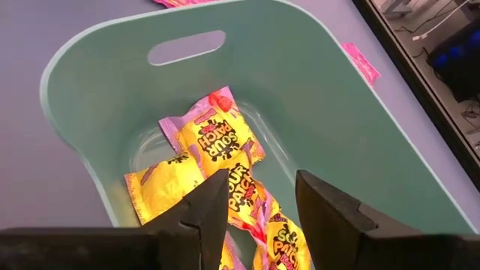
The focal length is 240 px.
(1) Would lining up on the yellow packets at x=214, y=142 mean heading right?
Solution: No
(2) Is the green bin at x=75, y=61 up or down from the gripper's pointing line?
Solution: Up
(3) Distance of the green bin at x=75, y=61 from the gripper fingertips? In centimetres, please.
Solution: 11 centimeters
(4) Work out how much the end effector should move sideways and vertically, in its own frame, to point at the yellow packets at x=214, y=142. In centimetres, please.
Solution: Left: 4 centimeters; down: 3 centimeters
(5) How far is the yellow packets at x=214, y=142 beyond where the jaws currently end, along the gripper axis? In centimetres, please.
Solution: 12 centimeters
